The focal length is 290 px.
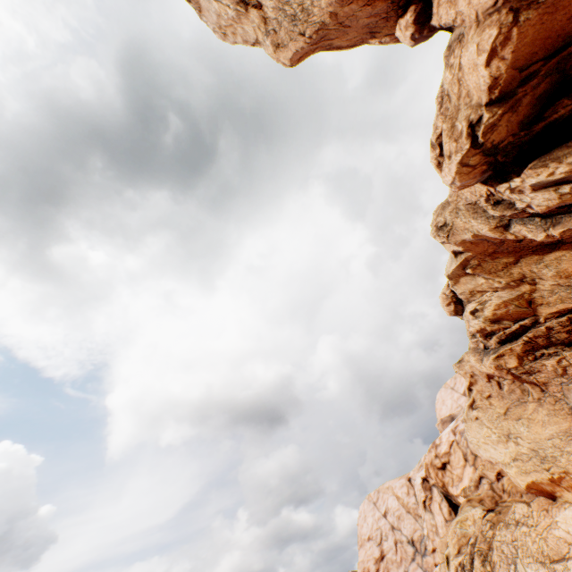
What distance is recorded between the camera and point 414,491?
70250mm

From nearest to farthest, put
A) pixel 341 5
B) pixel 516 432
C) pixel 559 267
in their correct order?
pixel 341 5, pixel 559 267, pixel 516 432

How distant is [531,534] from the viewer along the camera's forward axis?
96.5ft

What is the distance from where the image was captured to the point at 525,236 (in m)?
17.1

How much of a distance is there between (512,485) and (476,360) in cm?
2047

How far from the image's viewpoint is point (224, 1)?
16844mm

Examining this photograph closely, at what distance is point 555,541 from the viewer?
90.1ft

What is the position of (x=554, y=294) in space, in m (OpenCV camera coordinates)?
(20.72, 0.65, 22.06)

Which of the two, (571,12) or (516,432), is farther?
(516,432)

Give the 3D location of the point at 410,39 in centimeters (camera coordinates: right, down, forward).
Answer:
(660, -1304, 1515)

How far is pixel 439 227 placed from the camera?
22.9 metres

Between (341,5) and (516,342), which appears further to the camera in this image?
(516,342)

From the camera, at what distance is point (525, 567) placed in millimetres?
28141

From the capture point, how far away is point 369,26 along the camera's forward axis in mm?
15789

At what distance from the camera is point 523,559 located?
1124 inches

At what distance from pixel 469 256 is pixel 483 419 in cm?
2477

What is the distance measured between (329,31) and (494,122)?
10.3m

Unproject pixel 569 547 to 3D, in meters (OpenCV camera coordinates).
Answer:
(26.20, 24.14, 26.41)

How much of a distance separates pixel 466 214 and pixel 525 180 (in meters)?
7.94

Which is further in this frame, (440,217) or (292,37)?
(440,217)

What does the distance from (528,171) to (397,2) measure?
10.3m

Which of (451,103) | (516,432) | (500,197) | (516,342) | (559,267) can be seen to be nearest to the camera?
(451,103)

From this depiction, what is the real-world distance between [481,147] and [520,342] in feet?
70.7
